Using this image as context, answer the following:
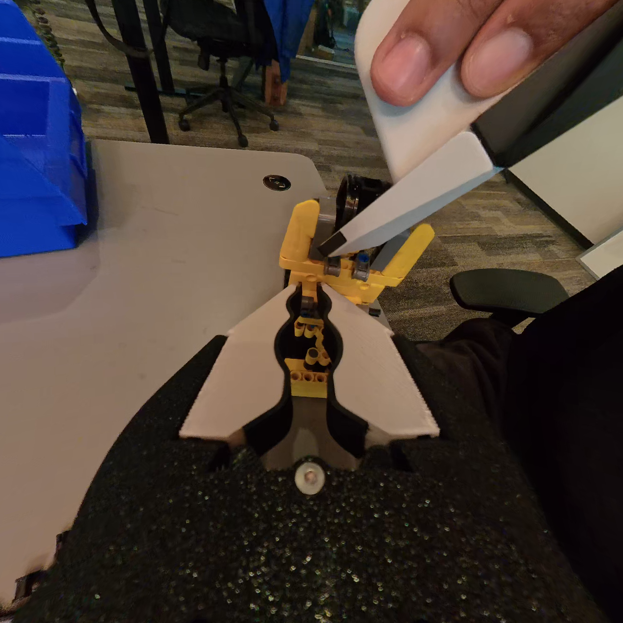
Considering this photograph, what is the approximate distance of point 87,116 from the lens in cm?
161.6

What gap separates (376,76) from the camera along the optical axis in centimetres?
7.4

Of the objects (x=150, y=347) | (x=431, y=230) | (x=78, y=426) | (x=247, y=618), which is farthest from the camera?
(x=150, y=347)

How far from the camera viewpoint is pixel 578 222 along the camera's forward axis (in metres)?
1.943

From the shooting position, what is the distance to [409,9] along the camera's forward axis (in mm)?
66

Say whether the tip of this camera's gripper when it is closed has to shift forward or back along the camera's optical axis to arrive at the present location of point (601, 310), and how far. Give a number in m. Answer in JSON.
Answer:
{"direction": "forward", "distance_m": 0.100}

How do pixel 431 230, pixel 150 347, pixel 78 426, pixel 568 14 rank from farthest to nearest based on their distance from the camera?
1. pixel 150 347
2. pixel 78 426
3. pixel 431 230
4. pixel 568 14

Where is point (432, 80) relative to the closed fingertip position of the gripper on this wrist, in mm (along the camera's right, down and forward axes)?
(34, -50, -80)

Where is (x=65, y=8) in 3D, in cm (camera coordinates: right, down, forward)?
(-238.6, -293.7, 253.7)

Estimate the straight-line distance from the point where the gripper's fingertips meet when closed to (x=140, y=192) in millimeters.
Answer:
242

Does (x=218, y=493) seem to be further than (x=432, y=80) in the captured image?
No

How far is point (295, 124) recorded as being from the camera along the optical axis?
2113mm

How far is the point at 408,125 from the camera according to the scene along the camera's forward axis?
8.1 centimetres

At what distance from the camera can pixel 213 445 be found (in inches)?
2.42

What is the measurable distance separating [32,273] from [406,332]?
1165mm

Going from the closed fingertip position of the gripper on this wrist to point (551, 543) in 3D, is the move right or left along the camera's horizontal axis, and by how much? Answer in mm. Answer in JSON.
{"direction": "right", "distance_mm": 43}

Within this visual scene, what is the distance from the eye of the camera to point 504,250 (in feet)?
5.600

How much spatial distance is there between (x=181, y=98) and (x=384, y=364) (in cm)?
267.2

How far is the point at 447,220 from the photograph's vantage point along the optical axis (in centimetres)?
178.3

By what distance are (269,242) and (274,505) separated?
0.247 m

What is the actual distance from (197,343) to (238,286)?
2.43 inches

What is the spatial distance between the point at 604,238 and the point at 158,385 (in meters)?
2.750

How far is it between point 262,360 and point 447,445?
5.5 centimetres

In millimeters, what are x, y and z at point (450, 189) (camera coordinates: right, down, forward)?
(41, -36, 78)

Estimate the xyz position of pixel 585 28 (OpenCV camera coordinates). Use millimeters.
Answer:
(58, -60, 56)

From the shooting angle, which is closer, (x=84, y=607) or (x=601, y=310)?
(x=84, y=607)

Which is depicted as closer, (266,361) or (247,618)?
(247,618)
